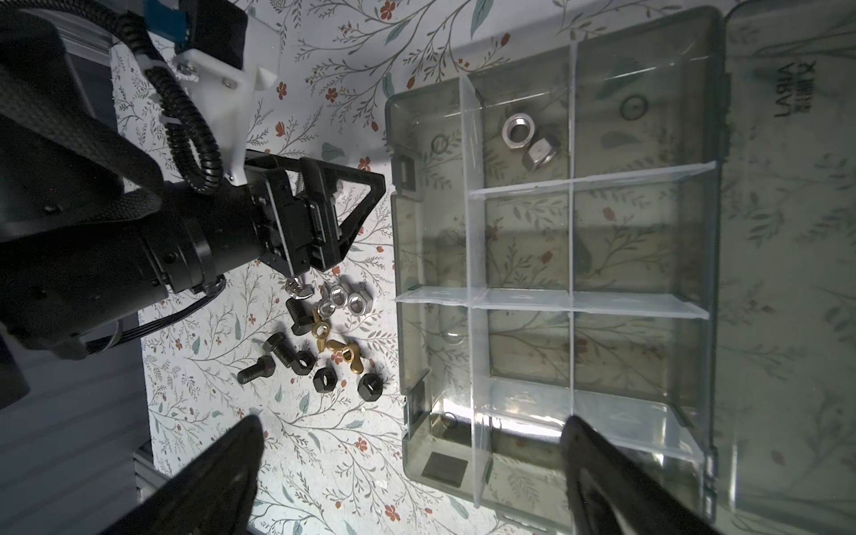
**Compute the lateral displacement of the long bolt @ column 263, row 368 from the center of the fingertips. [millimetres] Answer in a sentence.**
Centering the tool tip on the long bolt @ column 263, row 368 calls for a sideways translation of 187 mm to the left.

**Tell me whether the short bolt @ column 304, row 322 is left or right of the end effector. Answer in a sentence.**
To center on the short bolt @ column 304, row 322, the arm must translate left.

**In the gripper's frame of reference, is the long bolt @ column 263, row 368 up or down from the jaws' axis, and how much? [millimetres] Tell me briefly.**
Shift 198 mm down.

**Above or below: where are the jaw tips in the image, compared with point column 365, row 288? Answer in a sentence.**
In the image, the jaw tips are below point column 365, row 288.

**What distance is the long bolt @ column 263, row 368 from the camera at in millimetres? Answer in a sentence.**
The depth of the long bolt @ column 263, row 368 is 381 mm.

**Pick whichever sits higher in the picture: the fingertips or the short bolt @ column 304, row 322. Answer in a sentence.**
In the picture, the short bolt @ column 304, row 322 appears higher than the fingertips.

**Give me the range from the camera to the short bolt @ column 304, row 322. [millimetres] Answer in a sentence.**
The short bolt @ column 304, row 322 has a depth from the camera of 337 mm.

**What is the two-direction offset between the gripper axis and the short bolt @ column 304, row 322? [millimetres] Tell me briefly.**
Shift 118 mm to the left and 121 mm down.

